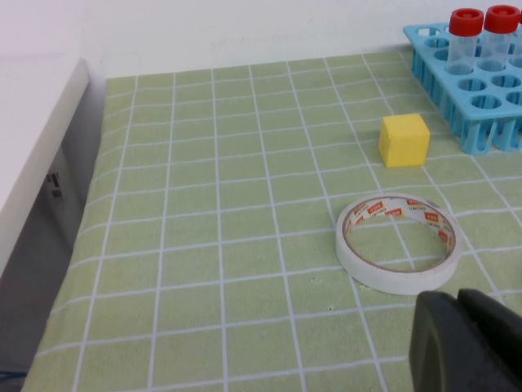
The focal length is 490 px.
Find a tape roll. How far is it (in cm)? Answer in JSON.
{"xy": [395, 204], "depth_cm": 43.7}
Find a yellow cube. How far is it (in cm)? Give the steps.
Pixel: (404, 132)
Opposite edges: (402, 115), (405, 165)
Span in pixels = √((405 - 402)² + (165 - 115)²) = 50 px
Physical span ≈ 5.0 cm
Distance from the camera = focal length · physical span / span in pixels = 490 · 5.0 / 50 = 49.0 cm
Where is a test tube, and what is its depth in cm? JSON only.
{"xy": [466, 20], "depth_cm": 48.9}
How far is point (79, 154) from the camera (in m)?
0.772
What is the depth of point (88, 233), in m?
0.461
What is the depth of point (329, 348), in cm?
34.4
